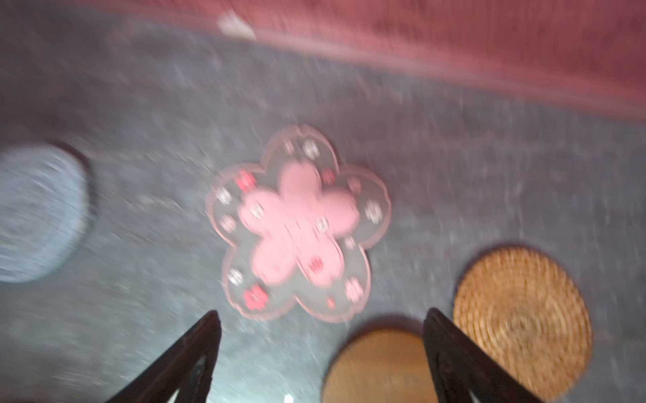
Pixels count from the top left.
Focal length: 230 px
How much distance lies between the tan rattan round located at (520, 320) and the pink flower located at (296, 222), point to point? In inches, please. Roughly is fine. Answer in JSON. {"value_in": 8}
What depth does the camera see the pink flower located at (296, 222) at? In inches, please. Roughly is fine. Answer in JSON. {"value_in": 8}
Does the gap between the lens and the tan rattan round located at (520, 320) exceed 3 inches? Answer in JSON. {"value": true}
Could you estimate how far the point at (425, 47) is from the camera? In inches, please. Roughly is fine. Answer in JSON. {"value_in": 9}
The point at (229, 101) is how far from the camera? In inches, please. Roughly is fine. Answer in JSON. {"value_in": 8}
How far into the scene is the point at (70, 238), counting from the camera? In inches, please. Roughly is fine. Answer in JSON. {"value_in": 7}
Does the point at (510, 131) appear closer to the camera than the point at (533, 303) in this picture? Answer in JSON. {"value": false}
